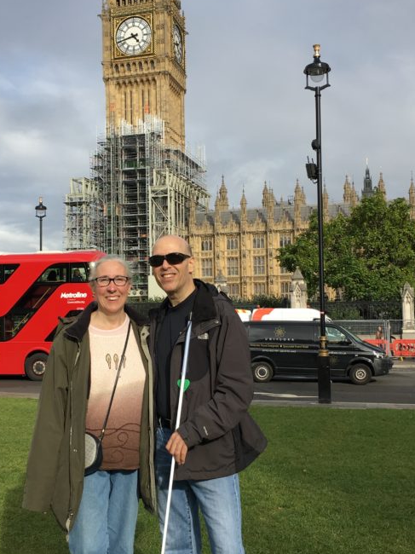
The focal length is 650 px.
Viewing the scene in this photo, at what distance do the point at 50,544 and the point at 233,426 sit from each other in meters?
2.82

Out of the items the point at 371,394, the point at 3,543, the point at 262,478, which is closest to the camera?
the point at 3,543

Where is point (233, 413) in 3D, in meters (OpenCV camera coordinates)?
(0.13, 0.68, 3.23)

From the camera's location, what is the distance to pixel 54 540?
17.4ft

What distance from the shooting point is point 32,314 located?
67.1 ft

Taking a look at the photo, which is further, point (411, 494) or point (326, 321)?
point (326, 321)

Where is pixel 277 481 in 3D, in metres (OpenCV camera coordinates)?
(0.78, 2.28, 7.27)

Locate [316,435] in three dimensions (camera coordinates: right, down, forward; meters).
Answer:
(1.69, 2.46, 10.19)

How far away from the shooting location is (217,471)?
3255mm

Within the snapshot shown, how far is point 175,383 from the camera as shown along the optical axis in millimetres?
3400

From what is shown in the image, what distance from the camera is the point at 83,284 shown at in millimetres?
20048

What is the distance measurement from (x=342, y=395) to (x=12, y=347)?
1046 centimetres

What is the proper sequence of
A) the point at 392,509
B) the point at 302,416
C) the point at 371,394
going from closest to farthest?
the point at 392,509 < the point at 302,416 < the point at 371,394

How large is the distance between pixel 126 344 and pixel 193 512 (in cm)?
96

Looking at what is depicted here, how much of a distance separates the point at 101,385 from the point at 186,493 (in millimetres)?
722

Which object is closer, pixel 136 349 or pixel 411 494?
pixel 136 349

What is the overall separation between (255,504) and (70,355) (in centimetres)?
365

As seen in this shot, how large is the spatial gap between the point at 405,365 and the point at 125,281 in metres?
27.3

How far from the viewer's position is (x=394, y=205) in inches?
2369

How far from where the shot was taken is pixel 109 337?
11.6 ft

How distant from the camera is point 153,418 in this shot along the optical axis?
11.3 ft

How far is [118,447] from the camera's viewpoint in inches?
135

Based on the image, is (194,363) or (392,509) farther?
(392,509)
